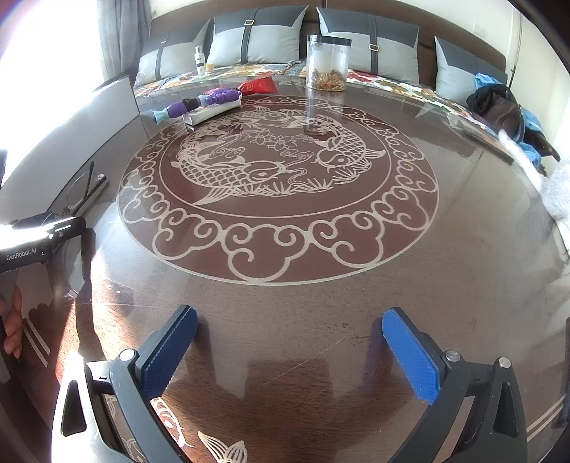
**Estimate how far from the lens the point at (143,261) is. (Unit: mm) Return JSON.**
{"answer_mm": 132}

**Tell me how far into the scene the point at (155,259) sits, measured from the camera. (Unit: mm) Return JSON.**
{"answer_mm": 134}

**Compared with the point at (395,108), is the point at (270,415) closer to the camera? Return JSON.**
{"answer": true}

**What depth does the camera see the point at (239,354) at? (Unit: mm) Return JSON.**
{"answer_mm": 102}

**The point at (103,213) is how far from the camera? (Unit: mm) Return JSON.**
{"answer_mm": 161}

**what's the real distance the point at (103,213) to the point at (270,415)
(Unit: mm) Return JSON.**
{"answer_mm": 227}

